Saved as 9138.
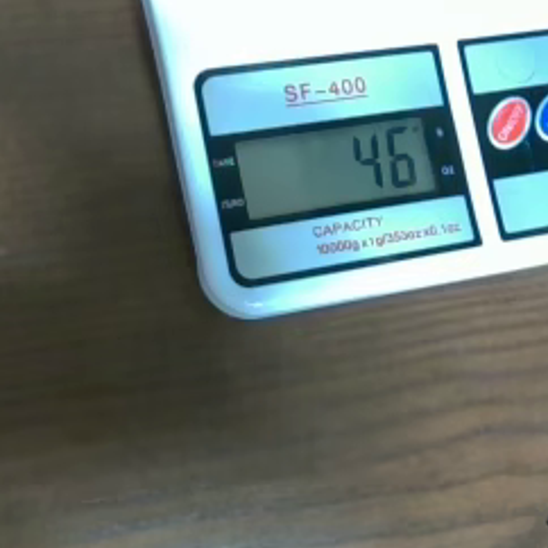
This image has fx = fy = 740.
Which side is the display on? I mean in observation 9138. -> right
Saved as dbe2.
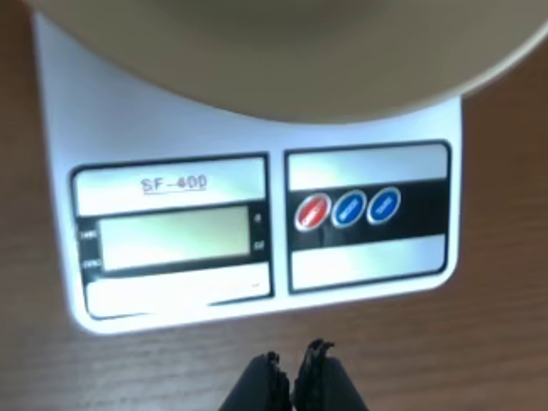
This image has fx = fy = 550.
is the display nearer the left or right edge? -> left
